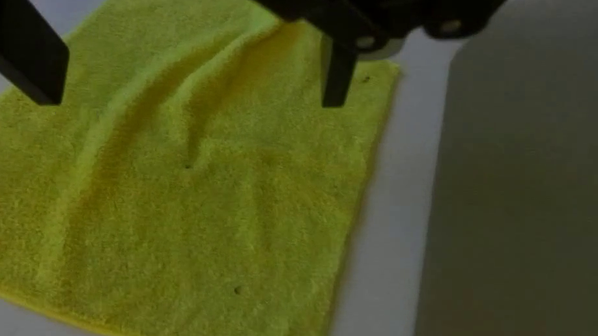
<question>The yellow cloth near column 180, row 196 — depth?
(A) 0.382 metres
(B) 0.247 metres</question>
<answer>(A) 0.382 metres</answer>
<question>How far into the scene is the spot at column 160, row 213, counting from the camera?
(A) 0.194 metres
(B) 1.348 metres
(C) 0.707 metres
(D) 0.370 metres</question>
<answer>(D) 0.370 metres</answer>
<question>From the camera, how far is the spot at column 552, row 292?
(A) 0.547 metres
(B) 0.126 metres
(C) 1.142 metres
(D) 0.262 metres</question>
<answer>(D) 0.262 metres</answer>
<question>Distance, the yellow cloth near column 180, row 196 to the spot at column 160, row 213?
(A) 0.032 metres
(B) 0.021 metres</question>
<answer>(B) 0.021 metres</answer>
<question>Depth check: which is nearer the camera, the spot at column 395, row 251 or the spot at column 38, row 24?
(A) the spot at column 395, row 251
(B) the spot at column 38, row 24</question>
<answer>(B) the spot at column 38, row 24</answer>
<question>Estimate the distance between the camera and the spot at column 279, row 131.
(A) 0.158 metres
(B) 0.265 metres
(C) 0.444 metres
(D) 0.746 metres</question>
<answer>(C) 0.444 metres</answer>
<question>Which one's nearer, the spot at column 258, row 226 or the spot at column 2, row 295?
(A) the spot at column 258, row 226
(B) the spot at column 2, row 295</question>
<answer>(B) the spot at column 2, row 295</answer>
